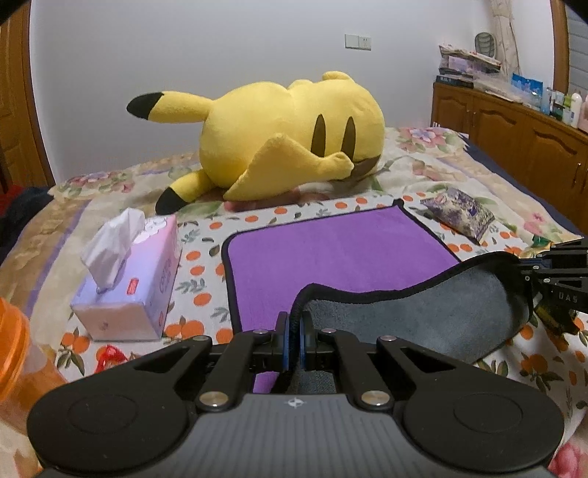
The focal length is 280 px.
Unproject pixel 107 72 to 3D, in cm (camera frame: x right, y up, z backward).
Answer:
(-104.0, 99.9, -96.8)

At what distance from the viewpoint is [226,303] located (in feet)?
0.918

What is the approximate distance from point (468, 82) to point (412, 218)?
1.530 metres

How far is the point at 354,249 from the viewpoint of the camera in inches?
13.60

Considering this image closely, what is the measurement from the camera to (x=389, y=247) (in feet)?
1.141

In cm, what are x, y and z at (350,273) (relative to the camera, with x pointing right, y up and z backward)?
(6.1, -2.1, -31.1)

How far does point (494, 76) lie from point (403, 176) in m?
1.387

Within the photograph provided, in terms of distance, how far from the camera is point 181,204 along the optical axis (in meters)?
0.504

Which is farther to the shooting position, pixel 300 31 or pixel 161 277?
pixel 300 31

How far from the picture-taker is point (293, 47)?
1191 mm

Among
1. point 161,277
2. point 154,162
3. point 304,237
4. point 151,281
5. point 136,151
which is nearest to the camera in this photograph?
point 151,281

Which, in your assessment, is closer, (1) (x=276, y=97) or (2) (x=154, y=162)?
(1) (x=276, y=97)

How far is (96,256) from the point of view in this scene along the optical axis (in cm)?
18.4

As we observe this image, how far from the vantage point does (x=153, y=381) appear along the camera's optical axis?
6.2 centimetres

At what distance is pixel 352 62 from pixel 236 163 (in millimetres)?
1367

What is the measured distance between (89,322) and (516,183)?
40.82 inches

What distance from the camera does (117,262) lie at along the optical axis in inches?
8.38
